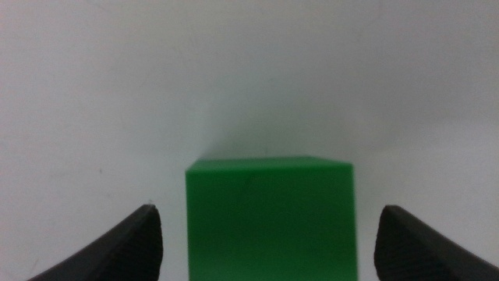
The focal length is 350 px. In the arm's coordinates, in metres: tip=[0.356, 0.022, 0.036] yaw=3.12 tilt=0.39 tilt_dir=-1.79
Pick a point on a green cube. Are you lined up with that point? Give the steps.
Green cube: pixel (270, 205)
Spot straight below the gripper: (269, 233)
Offset right in the image ≈ -0.001 m
Offset up in the image ≈ 0.011 m
Image right, in the arm's axes = (cos(yaw), sin(yaw)) = (cos(3.12), sin(3.12)) = (-1.000, 0.022)
Image up, in the arm's axes = (-sin(yaw), cos(yaw)) = (-0.022, -1.000)
Move = offset right × image right + offset up × image up = -0.001 × (-1.000, 0.022) + 0.011 × (-0.022, -1.000) = (0.001, -0.011) m
Target = tip + move = (0.356, 0.022) + (0.001, -0.011) = (0.357, 0.011) m
Distance to move = √(0.001² + (-0.011)²) = 0.011 m
Lined up (within 0.02 m)? 0.011 < 0.02, so yes
